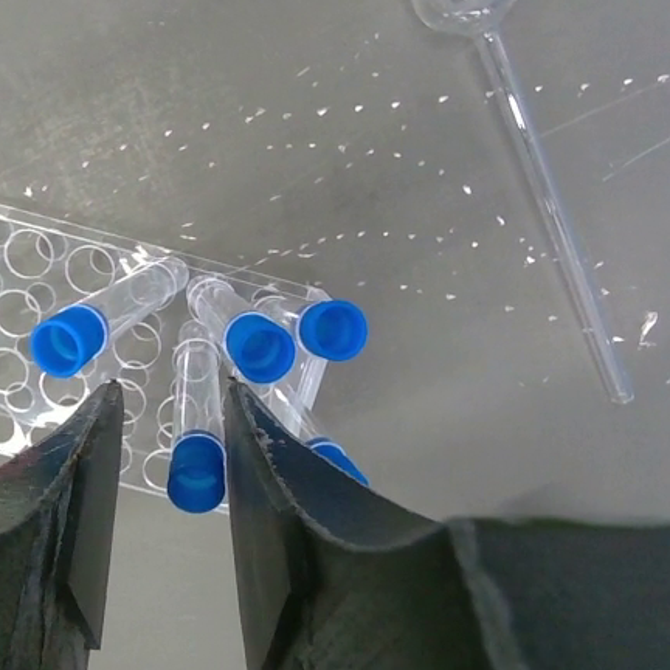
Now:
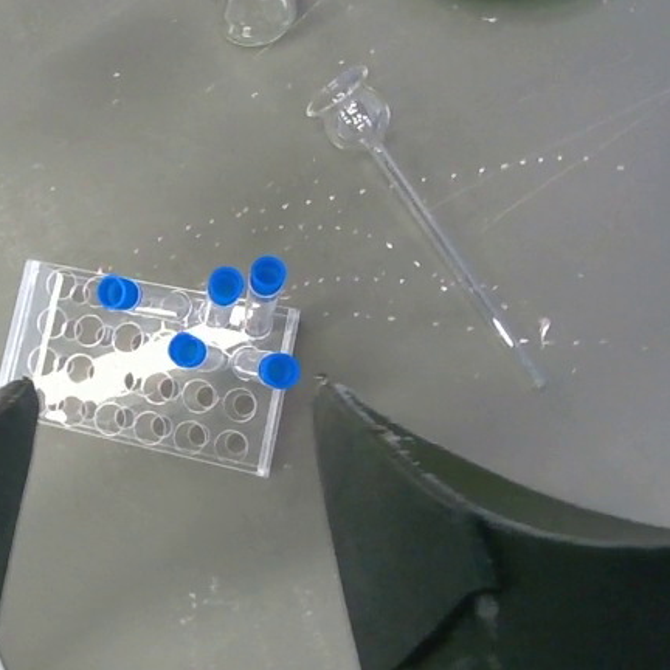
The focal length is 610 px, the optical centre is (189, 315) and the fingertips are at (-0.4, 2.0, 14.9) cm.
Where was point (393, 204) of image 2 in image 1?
[486, 124]
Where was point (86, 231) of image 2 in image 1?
[4, 125]
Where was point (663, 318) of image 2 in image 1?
out of view
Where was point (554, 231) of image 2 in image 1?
out of view
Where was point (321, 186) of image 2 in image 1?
[382, 84]
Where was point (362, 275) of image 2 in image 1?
[420, 231]
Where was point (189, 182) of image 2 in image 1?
[175, 55]
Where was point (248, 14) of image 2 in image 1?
out of view
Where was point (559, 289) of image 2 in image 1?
out of view
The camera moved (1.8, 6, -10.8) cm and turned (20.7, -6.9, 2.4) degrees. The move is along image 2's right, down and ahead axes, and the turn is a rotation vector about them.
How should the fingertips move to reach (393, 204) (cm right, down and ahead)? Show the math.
Match in image 1: (486, 124)
Lens distortion: small
With the camera's turn undone = (486, 124) rotated by (-20.7, 6.9, -2.4) degrees = (561, 332)
Disparity in x = 561 − 393 = 168 px
Pixels from centre = 561 − 189 = 372 px
Depth = (focal length × move right − pixels from centre × move ahead) / disparity = (610 × 1.8 − 372 × (-10.8)) / 168 = (1098 − (-4017.6)) / 168 = 5115.6 / 168 = 30.5 cm
Right of the camera = (x − centre x) × depth / focal length = (393 − 189) × 30.5 / 610 = 10.2 cm
Down from the camera = (y − centre y) × depth / focal length = (204 − 315) × 30.5 / 610 = -5.5 cm
Offset = (right, down, depth) − fingertips = (10.2, -5.5, 30.5) − (-0.4, 2.0, 14.9) = (10.6, -7.5, 15.6) cm
Between the fingers? no
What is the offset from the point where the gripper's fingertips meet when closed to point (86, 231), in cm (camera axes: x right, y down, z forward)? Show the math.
Match in image 1: (4, 125)
Lens distortion: small
With the camera's turn undone = (4, 125) rotated by (-20.7, 6.9, -2.4) degrees = (86, 359)
Disparity in y = 359 − 231 = 128 px
Pixels from centre = 359 − 315 = 44 px
Depth = (focal length × move down − pixels from centre × move ahead) / disparity = (610 × 6 − 44 × (-10.8)) / 128 = (3660 − (-475.2)) / 128 = 4135.2 / 128 = 32.3 cm
Right of the camera = (x − centre x) × depth / focal length = (86 − 189) × 32.3 / 610 = -5.5 cm
Down from the camera = (y − centre y) × depth / focal length = (231 − 315) × 32.3 / 610 = -4.4 cm
Offset = (right, down, depth) − fingertips = (-5.5, -4.4, 32.3) − (-0.4, 2.0, 14.9) = (-5.1, -6.4, 17.4) cm
Between the fingers? no
